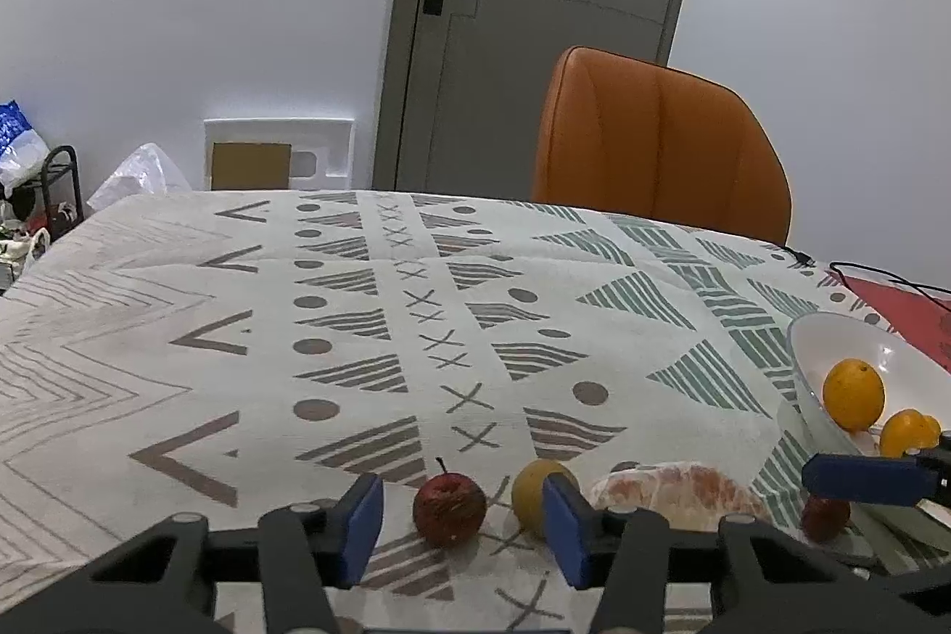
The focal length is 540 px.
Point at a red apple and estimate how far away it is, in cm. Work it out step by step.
Location: (450, 509)
Edges: (419, 535), (478, 484)
Apparent size = √((478 - 419)² + (535 - 484)²) = 78 px
Actual size ≈ 2.7 cm
Depth = focal length · actual size / apparent size = 540 · 2.7 / 78 = 18.7 cm
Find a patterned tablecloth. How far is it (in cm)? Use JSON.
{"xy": [397, 307], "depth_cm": 29.9}
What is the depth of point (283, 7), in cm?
124.9
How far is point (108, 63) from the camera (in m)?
1.196
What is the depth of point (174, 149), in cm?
141.2
